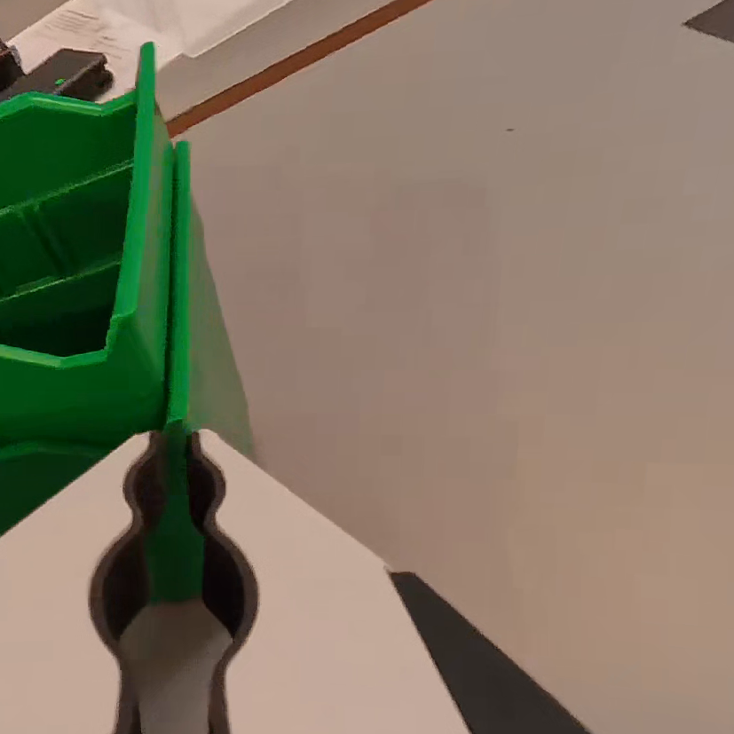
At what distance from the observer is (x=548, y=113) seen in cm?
40.1

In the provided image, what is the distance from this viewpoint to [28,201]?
205mm

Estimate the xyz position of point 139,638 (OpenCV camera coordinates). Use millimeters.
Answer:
(-77, 91, 220)

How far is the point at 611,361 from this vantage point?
11.16 inches

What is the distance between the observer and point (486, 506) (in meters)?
0.245

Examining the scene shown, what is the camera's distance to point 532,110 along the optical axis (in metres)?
0.404

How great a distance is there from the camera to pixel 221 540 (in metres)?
0.097

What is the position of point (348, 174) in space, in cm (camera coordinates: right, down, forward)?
(-1.8, -9.3, 39.7)

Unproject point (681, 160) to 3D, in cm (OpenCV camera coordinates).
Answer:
(11.6, -7.7, 35.7)

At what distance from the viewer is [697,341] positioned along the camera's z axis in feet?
0.934

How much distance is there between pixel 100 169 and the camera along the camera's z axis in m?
0.206

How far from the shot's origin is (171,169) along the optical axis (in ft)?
0.643
